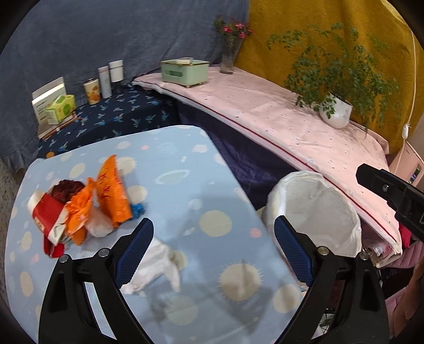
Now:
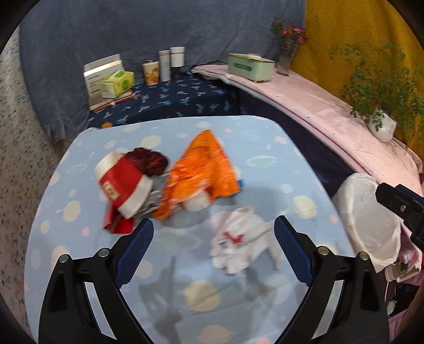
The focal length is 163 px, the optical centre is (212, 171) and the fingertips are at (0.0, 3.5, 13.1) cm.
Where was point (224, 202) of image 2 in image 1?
[128, 225]
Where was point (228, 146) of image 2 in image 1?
[140, 166]
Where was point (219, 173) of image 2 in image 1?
[114, 201]
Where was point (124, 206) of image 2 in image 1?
[50, 236]
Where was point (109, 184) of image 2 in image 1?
[37, 218]
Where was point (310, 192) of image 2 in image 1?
[226, 205]
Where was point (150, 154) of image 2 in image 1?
[72, 185]
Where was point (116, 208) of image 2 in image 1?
[46, 237]
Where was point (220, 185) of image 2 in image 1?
[115, 212]
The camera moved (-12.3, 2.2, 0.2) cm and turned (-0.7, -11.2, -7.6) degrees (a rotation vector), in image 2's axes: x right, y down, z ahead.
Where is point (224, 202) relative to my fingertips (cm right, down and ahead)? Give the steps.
Same point in image 1: (128, 225)
Lens distortion: too large to triangulate
Depth ≈ 26.3 cm
Right of the camera = (x - centre x) × depth / focal length = (224 - 212) × 26.3 / 163 = 1.9 cm
Down from the camera = (y - centre y) × depth / focal length = (202 - 171) × 26.3 / 163 = 5.0 cm
Offset = (right, down, depth) - fingertips = (1.9, 5.0, 26.3) - (0.0, 3.5, 13.1) = (1.9, 1.5, 13.2) cm
Would closing now pinch that exact spot? no
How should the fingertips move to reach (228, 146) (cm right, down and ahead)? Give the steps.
Same point in image 1: (140, 166)
Lens distortion: too large to triangulate
Depth ≈ 36.1 cm
Right of the camera = (x - centre x) × depth / focal length = (228 - 212) × 36.1 / 163 = 3.5 cm
Down from the camera = (y - centre y) × depth / focal length = (146 - 171) × 36.1 / 163 = -5.5 cm
Offset = (right, down, depth) - fingertips = (3.5, -5.5, 36.1) - (0.0, 3.5, 13.1) = (3.5, -9.0, 23.0) cm
Would closing now pinch that exact spot? no
